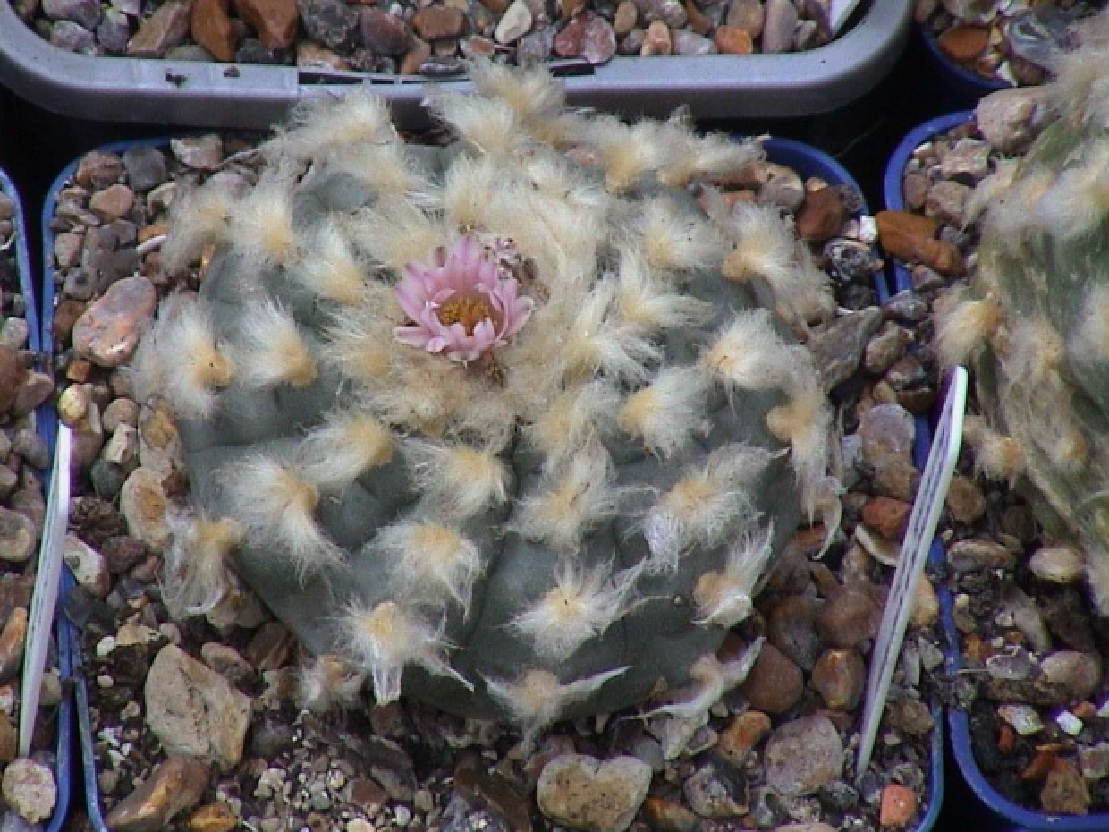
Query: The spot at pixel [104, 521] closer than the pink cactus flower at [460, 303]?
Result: No.
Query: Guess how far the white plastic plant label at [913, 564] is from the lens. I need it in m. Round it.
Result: Roughly 0.31m.
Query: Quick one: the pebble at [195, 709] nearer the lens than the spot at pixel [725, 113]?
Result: Yes.
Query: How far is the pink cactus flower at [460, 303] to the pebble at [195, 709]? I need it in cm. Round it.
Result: roughly 9cm
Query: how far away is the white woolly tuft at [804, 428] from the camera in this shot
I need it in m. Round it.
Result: Roughly 0.32m.
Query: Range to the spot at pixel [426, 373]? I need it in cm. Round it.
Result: The depth is 30cm.
